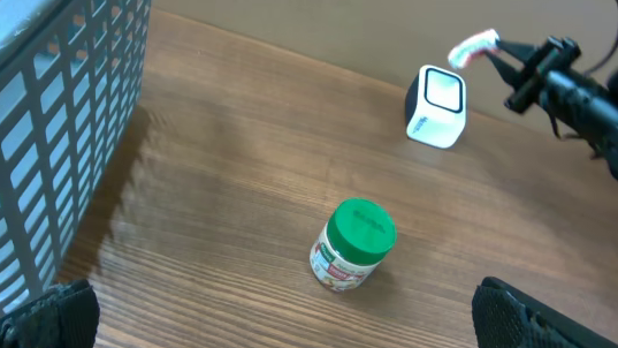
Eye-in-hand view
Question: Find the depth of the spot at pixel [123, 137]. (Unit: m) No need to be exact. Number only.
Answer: 0.46

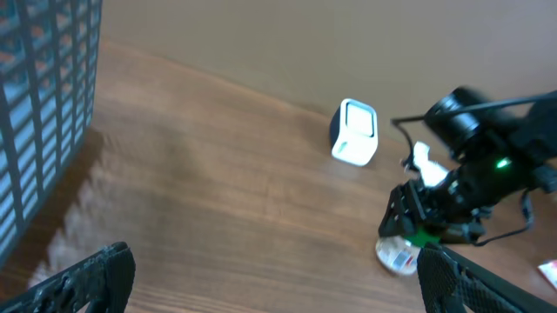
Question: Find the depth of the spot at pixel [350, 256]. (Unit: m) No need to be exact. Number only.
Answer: 0.43

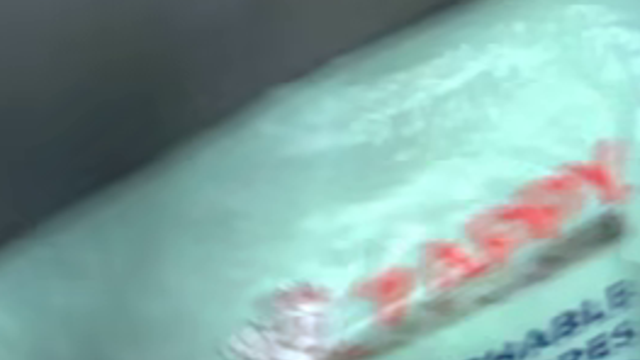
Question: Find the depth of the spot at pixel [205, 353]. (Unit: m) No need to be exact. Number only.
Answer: 0.09

